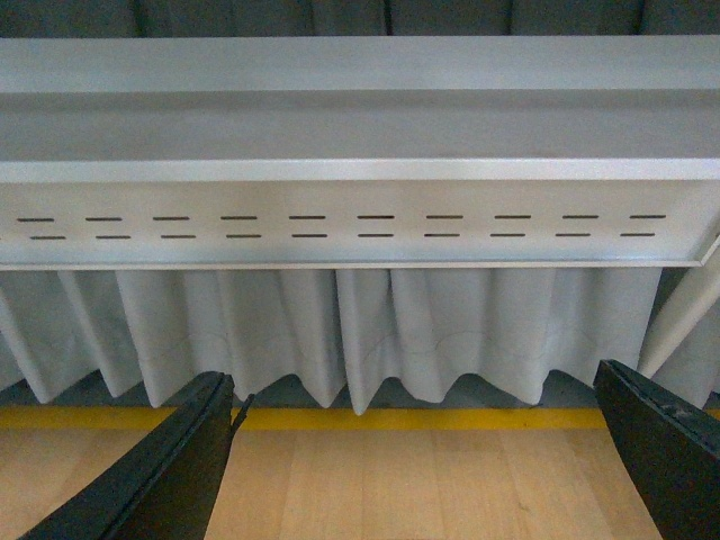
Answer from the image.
What distance separates pixel 608,293 from the camera?
A) 48.1 cm
B) 69.6 cm

B) 69.6 cm

What distance separates pixel 122,334 from the camera?
A) 150.8 cm
B) 76.0 cm

B) 76.0 cm

What distance separates pixel 77,284 from the camera?
A) 68.3 cm
B) 102.3 cm
C) 30.5 cm
D) 45.7 cm

A) 68.3 cm

What distance separates pixel 452,512 from the camera?
A) 32.1 cm
B) 67.3 cm

B) 67.3 cm

What distance separates pixel 403,341 from the camera?
A) 311.3 cm
B) 121.0 cm
C) 194.1 cm
D) 75.4 cm

D) 75.4 cm

What distance separates pixel 393,519 from the camera?
A) 100.6 cm
B) 45.4 cm
C) 67.6 cm

C) 67.6 cm

dist pixel 393,519 to pixel 608,293?
A) 15.3 cm
B) 8.6 cm
C) 48.1 cm
D) 27.1 cm

C) 48.1 cm

